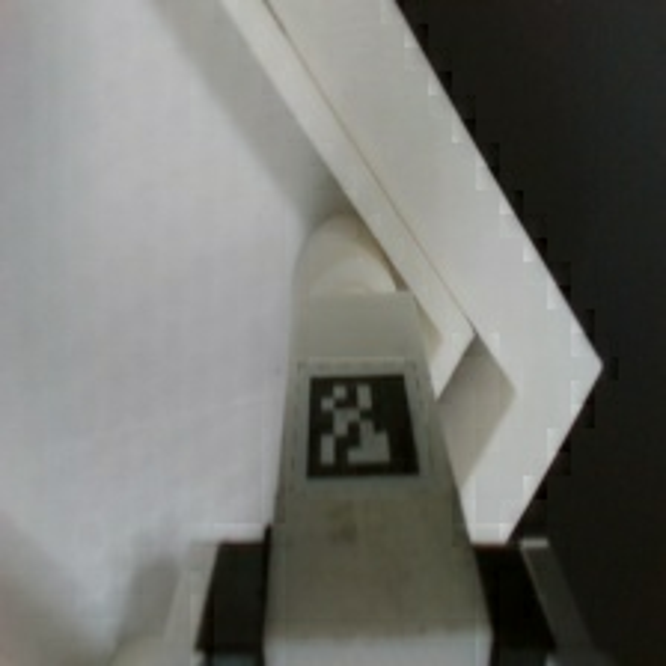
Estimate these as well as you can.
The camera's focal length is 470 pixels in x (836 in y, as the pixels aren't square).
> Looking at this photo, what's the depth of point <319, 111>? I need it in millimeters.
Maybe 118 mm.
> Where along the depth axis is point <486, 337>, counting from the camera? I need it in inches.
Around 5.3 in.
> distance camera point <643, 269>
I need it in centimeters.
Depth: 16.9 cm.
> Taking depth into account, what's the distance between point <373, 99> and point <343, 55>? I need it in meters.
The distance is about 0.010 m.
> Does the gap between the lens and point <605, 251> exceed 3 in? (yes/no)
Yes.
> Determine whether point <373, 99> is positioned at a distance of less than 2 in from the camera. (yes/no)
No.
